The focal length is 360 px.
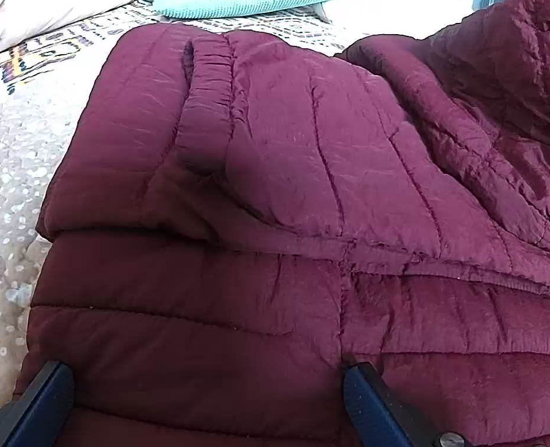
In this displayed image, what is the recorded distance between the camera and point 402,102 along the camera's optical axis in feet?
0.614

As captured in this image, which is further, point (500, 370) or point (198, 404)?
point (500, 370)

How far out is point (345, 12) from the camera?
0.644m

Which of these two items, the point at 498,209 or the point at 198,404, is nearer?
the point at 198,404

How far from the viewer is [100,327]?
9.0cm

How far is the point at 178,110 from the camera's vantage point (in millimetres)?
144

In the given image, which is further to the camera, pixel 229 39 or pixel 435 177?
pixel 229 39

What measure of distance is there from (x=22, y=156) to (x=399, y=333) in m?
0.230

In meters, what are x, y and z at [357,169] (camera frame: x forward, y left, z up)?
(0.138, -0.033, 0.021)

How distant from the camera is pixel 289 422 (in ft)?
0.278

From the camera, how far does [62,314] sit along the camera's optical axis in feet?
0.296

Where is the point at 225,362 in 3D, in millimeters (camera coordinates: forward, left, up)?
(93, 13, -38)

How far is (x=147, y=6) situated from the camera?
695 mm

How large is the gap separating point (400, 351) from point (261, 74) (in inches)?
5.18

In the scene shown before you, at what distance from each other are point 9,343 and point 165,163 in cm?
8.9

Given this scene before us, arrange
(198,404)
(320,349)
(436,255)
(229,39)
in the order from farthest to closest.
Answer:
(229,39) > (436,255) > (320,349) > (198,404)

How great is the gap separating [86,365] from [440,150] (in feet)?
0.553

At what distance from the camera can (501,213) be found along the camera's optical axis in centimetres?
13.8

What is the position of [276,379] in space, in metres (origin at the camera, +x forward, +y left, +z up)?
(0.093, -0.001, -0.042)

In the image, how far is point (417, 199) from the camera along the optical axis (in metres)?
0.135

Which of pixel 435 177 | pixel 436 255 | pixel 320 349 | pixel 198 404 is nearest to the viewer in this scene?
pixel 198 404

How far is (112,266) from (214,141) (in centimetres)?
5.7

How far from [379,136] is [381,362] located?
0.098 meters
